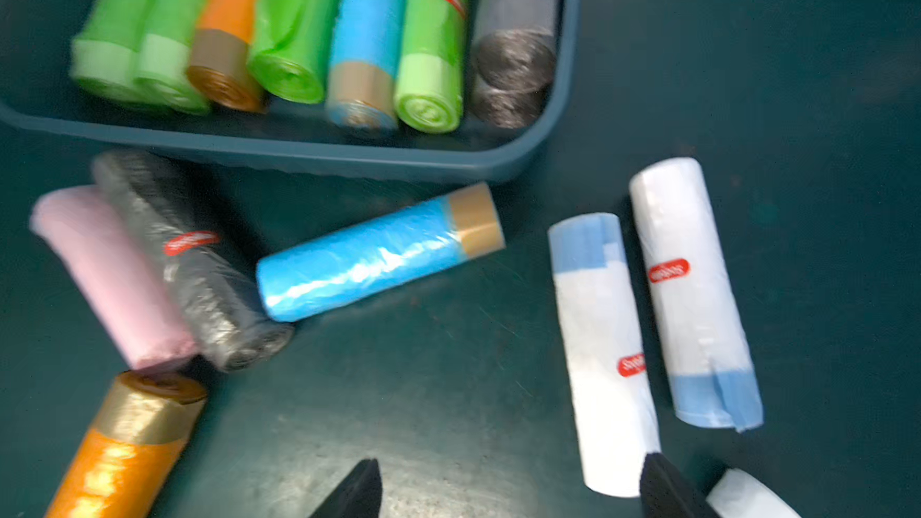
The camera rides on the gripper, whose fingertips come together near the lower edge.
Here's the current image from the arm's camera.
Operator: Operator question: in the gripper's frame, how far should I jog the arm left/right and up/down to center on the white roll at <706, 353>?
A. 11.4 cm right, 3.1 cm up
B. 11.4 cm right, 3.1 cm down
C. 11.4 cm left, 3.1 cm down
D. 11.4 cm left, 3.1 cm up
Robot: B
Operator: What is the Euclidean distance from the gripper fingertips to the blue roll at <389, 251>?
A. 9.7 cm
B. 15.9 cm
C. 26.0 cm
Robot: B
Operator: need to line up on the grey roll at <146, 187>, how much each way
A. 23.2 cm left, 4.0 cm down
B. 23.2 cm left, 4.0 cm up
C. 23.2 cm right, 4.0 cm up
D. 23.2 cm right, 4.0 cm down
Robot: B
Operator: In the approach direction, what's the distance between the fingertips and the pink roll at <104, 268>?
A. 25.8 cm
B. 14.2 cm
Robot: B
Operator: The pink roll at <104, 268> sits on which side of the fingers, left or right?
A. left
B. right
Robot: A
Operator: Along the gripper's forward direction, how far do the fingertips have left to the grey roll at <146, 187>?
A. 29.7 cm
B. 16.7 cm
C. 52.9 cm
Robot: B
